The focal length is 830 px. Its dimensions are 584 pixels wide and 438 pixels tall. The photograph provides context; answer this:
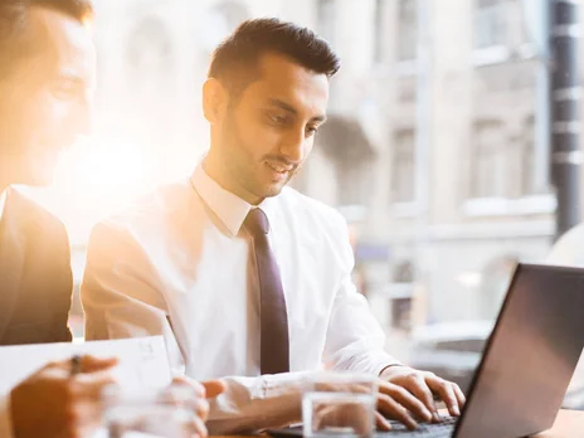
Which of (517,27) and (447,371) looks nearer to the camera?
(447,371)

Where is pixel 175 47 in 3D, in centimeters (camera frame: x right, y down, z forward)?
(-129, -190, 918)

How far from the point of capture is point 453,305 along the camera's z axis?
27.8 ft

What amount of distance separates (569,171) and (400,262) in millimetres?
5281

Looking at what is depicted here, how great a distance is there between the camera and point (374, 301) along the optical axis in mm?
8560

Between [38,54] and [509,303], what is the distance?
0.85 meters

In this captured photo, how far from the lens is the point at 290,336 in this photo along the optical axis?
5.28 ft

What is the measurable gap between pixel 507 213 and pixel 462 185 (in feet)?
2.04

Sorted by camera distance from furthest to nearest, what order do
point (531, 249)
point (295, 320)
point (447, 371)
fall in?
point (531, 249)
point (447, 371)
point (295, 320)

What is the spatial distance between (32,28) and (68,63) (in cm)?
8

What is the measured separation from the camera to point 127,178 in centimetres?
468

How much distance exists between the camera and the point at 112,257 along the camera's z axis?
4.84ft

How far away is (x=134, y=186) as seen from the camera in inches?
182

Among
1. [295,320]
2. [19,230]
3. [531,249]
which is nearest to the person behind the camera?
[19,230]

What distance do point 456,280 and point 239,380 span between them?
7.43 metres

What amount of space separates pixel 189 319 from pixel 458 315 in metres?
7.24

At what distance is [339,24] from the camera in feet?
29.4

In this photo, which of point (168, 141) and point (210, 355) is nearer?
point (210, 355)

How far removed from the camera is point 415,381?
1271 mm

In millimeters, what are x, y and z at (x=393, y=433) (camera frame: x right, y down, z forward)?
(136, 289, 1112)

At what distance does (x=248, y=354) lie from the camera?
5.10 ft

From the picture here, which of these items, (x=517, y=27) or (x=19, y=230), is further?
(x=517, y=27)

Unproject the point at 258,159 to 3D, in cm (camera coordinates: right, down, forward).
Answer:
(-6, -11, 158)
